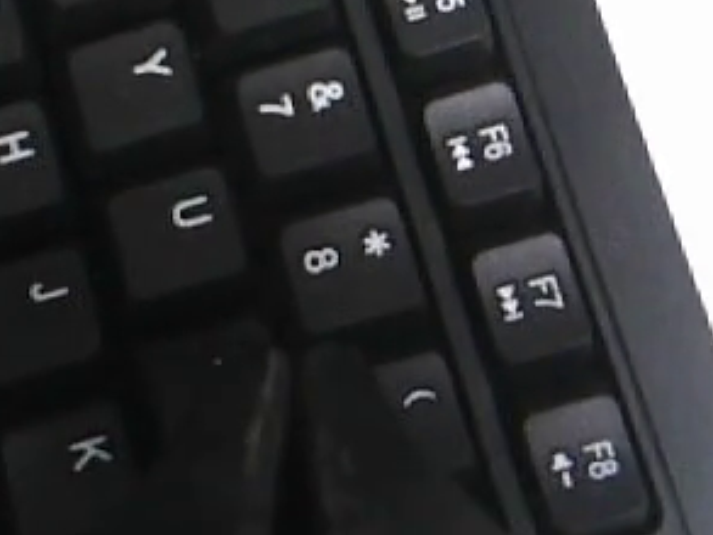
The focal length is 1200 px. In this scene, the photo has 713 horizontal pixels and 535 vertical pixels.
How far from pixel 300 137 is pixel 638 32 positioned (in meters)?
0.055

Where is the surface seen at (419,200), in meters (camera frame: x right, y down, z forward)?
(0.008, -0.008, 0.147)

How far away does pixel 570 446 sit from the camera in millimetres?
143

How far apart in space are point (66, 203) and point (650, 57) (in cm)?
8.3

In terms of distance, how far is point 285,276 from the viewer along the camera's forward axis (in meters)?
0.143

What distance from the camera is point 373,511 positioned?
0.085 meters

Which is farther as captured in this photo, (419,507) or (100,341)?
(100,341)

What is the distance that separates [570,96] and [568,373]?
1.33 inches

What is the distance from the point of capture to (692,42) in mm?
170

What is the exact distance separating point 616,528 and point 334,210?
0.049m

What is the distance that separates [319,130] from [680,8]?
0.059 m

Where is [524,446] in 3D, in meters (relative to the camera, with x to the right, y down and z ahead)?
(0.019, 0.021, 0.144)

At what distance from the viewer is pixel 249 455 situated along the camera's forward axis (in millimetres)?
93

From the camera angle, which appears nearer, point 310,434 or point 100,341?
point 310,434

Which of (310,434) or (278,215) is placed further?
(278,215)

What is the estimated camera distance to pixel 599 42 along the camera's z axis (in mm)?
149

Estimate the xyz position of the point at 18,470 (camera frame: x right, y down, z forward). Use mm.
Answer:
(-40, 24, 141)

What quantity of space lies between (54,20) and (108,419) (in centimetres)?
5.0

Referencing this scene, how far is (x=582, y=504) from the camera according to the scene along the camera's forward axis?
0.143m

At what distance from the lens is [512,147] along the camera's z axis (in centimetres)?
14.5

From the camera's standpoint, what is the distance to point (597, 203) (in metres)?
0.148
